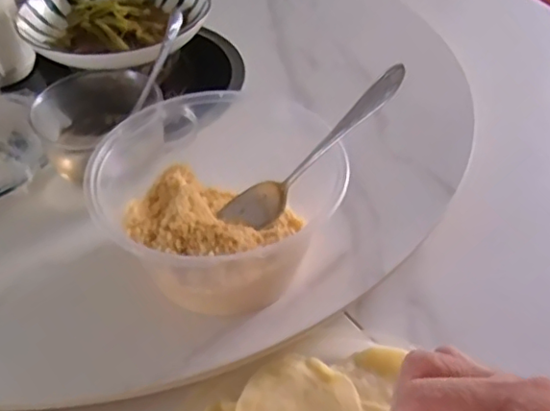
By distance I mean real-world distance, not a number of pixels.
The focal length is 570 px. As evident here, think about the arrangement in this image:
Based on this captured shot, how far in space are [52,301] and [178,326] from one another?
9.4cm

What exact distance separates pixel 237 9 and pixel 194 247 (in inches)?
17.47

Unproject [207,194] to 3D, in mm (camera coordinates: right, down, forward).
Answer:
(-55, -9, 467)

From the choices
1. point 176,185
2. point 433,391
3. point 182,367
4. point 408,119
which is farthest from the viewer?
point 408,119

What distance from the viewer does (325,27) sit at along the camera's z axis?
27.39 inches

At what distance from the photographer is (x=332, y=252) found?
43.6 centimetres

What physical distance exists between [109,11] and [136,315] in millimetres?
325

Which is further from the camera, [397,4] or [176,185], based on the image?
[397,4]

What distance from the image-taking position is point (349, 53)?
64.4 centimetres

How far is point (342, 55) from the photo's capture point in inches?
25.34

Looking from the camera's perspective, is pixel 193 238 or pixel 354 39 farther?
pixel 354 39

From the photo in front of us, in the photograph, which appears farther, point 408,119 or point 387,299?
point 408,119

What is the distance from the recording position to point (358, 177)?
51.0 cm

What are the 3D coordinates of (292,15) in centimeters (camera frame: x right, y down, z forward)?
(2.2, -24.0, 72.2)

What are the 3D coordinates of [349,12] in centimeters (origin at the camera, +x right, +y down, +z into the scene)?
(9.3, -24.0, 71.4)

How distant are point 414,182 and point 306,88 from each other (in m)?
0.173

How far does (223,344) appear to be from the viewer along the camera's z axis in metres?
0.392

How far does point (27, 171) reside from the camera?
473 mm

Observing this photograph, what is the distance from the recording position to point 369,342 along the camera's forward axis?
1.374 feet

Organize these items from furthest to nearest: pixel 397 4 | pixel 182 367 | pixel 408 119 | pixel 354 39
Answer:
pixel 397 4
pixel 354 39
pixel 408 119
pixel 182 367

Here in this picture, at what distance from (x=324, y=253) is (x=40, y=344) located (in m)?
0.210

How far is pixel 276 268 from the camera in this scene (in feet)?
1.196

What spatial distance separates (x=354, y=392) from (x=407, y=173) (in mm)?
212
